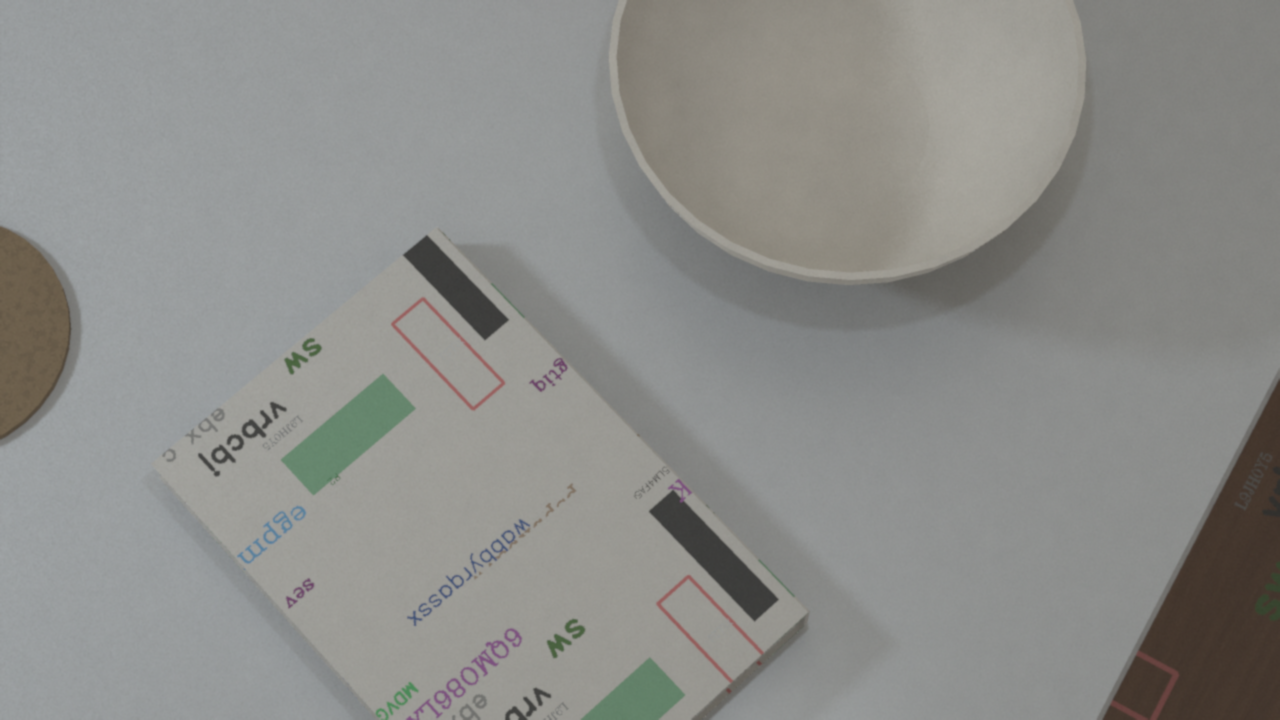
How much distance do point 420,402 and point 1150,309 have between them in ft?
0.965

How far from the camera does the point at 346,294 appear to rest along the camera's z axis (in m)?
1.076

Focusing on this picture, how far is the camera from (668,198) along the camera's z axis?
1019 mm

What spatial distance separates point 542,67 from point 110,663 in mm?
300

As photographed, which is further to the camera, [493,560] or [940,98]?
[940,98]

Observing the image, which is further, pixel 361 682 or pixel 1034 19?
pixel 1034 19

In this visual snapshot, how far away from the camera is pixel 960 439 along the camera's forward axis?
1.053 m

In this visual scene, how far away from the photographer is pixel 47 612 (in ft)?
3.384

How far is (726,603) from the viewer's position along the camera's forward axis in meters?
1.012

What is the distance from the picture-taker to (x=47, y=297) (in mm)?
1072

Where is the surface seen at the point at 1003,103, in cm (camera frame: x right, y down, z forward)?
(14.7, -10.4, 108.1)

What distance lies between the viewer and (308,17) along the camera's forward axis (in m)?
1.118

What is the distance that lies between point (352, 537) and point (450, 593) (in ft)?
0.144

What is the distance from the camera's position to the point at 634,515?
3.358 feet

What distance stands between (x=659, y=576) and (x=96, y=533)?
0.726ft

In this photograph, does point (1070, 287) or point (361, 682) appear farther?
point (1070, 287)

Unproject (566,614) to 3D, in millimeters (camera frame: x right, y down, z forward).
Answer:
(-28, 96, 1010)
